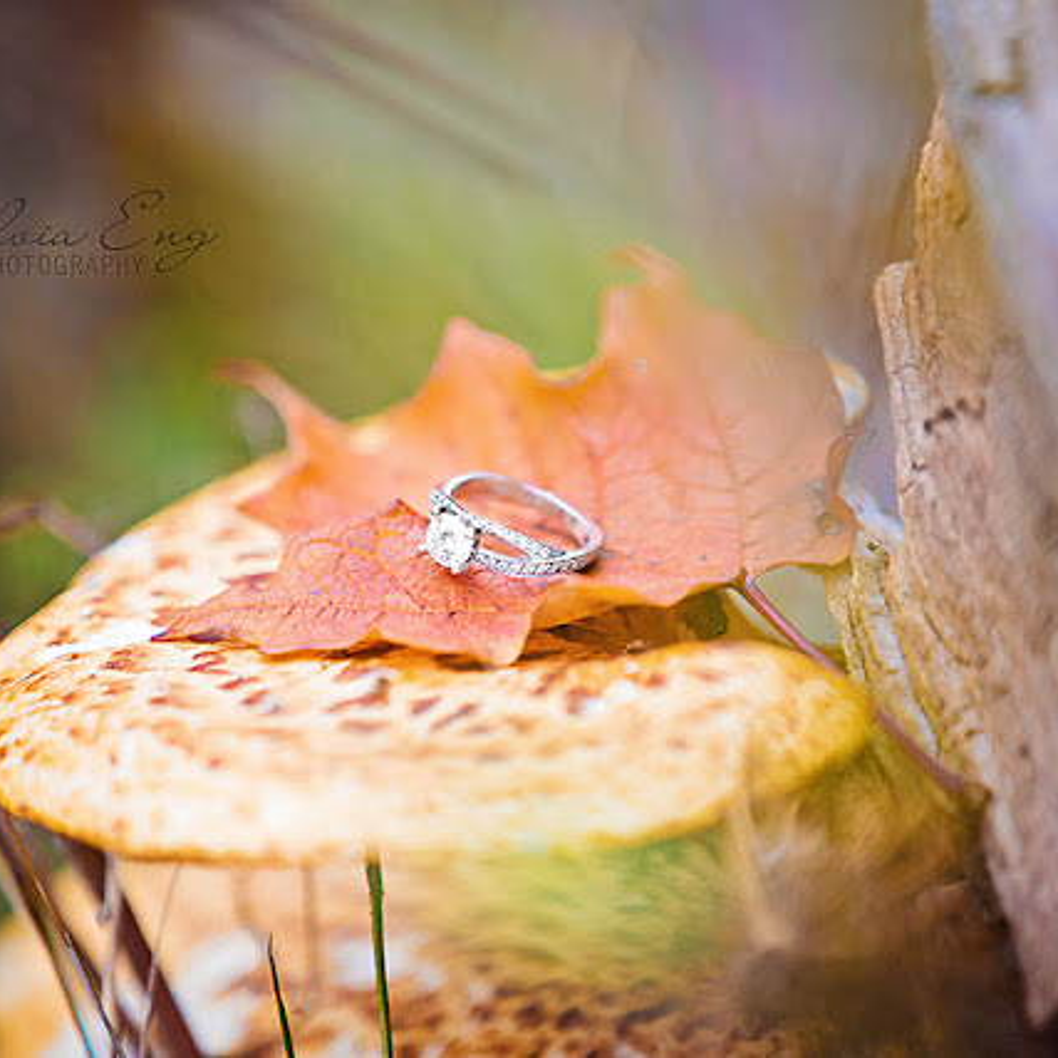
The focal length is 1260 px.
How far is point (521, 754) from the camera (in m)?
0.130
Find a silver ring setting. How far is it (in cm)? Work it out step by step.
Position in the image: (472, 526)
Opposite edges: (429, 519), (598, 546)
Size in pixels = sqrt((598 - 429)^2 + (546 - 519)^2) = 171 px
Actual size ≈ 2.3 cm
Depth = focal length * actual size / size in pixels = 1260 * 2.3 / 171 = 16.9 cm
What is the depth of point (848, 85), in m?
0.222
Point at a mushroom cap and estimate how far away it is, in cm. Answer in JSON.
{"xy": [372, 719], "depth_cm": 13.9}
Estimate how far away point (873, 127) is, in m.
0.215
